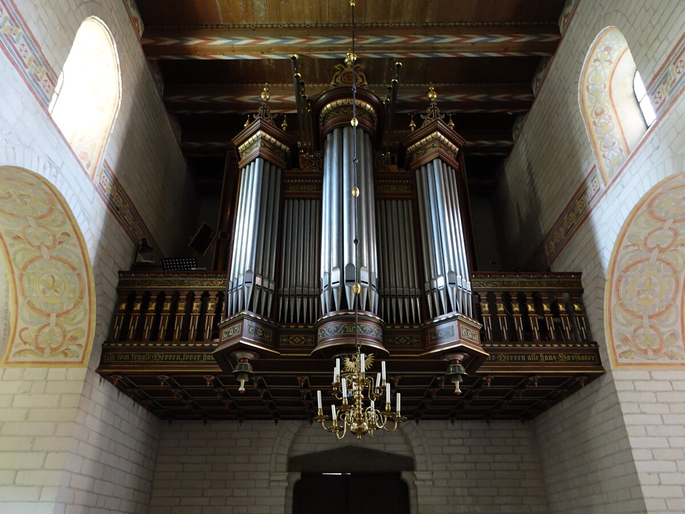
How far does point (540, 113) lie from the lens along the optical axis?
928 cm

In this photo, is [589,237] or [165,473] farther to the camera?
[165,473]

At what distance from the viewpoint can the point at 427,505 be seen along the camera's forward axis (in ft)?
28.0

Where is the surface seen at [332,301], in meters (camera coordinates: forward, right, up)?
(6.34, -0.12, -0.52)

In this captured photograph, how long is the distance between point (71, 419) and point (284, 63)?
656cm

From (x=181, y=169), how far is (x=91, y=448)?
577cm

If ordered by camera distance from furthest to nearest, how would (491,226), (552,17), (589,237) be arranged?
1. (491,226)
2. (552,17)
3. (589,237)

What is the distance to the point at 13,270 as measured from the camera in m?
6.50

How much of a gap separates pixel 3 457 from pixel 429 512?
5.90 metres

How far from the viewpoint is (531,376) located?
700 cm

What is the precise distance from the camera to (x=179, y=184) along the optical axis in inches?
419

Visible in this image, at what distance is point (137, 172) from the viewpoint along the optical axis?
8.34 metres

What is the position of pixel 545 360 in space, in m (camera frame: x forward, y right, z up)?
(6.88, 2.54, -1.30)

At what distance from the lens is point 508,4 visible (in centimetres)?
857

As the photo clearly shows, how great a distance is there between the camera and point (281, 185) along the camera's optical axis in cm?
780

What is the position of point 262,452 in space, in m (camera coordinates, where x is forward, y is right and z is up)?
(8.93, -1.30, -3.17)

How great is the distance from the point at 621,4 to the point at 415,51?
3169 millimetres

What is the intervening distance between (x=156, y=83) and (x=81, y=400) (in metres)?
5.42

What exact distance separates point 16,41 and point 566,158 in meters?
7.06

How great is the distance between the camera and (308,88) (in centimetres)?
1010

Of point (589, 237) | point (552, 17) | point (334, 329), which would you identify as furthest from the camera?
point (552, 17)

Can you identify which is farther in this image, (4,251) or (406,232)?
(406,232)
